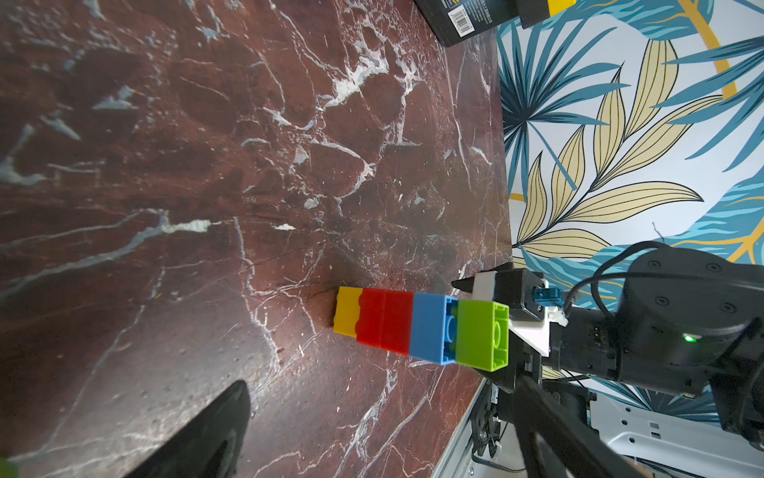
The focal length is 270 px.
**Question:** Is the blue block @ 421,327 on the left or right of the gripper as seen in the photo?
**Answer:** right

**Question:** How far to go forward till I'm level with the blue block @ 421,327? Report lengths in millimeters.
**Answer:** 44 mm

